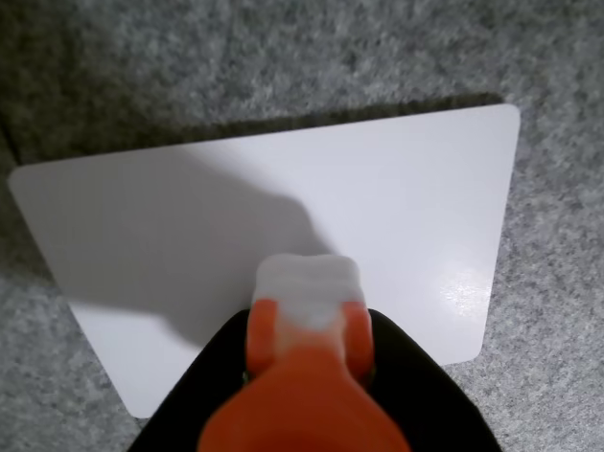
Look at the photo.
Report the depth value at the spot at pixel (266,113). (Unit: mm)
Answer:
~90 millimetres
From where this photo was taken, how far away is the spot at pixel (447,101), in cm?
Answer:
~9.3 centimetres
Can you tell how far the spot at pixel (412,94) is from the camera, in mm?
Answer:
~92 millimetres
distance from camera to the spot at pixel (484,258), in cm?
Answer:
~11.8 centimetres
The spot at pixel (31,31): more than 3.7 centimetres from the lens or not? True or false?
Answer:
True
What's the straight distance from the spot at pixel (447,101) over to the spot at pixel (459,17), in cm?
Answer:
~2.8 centimetres
